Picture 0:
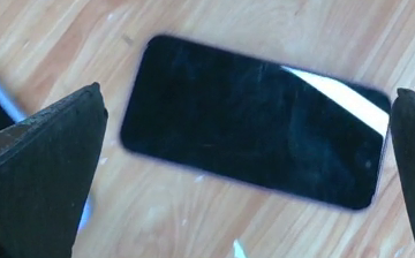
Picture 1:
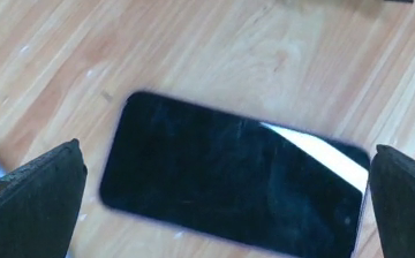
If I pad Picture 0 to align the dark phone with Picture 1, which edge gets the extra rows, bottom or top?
top
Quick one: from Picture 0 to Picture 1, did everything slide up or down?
down
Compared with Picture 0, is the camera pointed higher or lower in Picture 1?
higher
